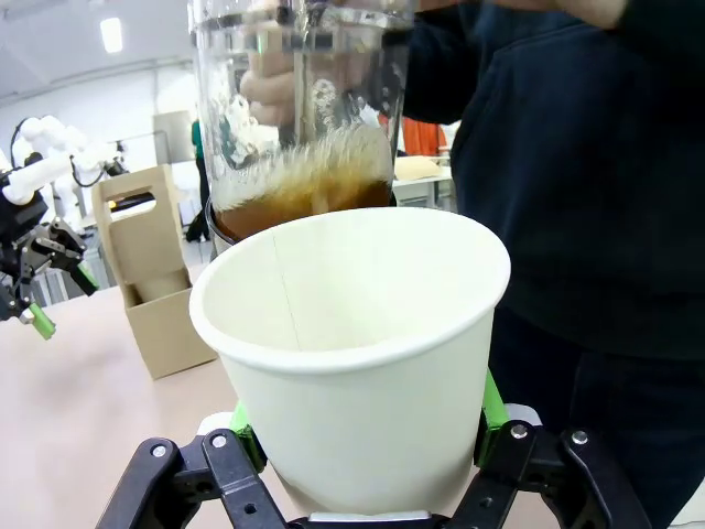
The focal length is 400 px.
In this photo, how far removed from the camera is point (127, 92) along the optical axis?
4.854 metres

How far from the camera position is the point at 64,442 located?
0.302 meters

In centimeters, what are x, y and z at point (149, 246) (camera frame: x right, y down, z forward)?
(-25.3, -3.5, 45.6)

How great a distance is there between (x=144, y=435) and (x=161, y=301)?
143 millimetres

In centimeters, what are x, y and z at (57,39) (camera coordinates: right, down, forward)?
(-295.0, -235.7, 269.2)

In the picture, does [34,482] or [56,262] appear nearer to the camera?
[34,482]

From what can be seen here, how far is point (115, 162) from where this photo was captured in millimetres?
1830

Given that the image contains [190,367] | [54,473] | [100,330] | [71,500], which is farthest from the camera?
[100,330]

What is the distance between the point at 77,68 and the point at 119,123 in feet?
3.731

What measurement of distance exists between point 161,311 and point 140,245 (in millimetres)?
108

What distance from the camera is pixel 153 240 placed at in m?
0.457

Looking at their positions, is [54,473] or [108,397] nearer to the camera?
[54,473]

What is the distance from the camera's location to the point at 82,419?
1.111ft

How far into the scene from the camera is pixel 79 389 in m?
0.389

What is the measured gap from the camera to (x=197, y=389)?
393 mm

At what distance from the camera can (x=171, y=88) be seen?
5173 mm

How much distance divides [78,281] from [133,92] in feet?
19.775
